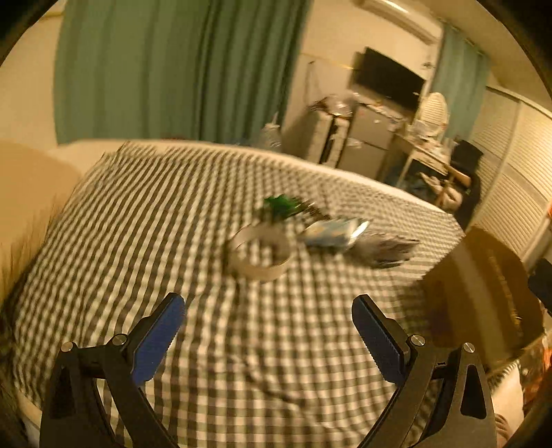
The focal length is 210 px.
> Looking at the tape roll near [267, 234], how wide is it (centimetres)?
8.7 cm.
